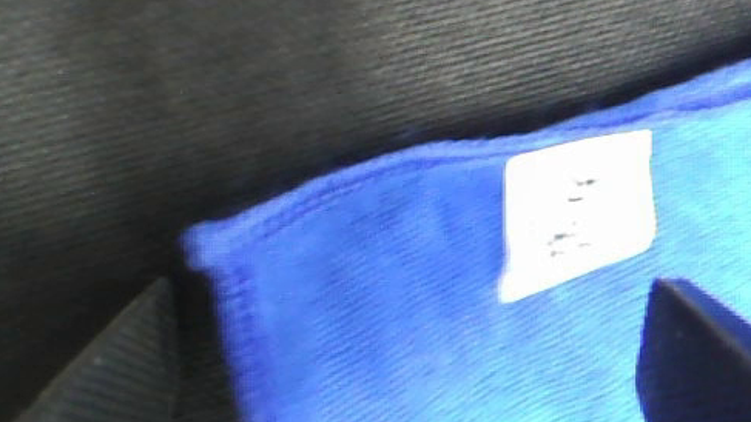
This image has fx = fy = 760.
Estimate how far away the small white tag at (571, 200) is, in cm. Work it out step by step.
Real span ≈ 2.5 cm
Edge pixels: (559, 145), (588, 273)
Apparent span = sqrt((588 - 559)^2 + (273 - 145)^2) = 131 px
Depth = focal length * real span / apparent span = 760 * 2.5 / 131 = 14.5 cm
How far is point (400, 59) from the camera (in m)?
0.133
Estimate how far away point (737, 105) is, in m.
0.150
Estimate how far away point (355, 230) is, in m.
0.129
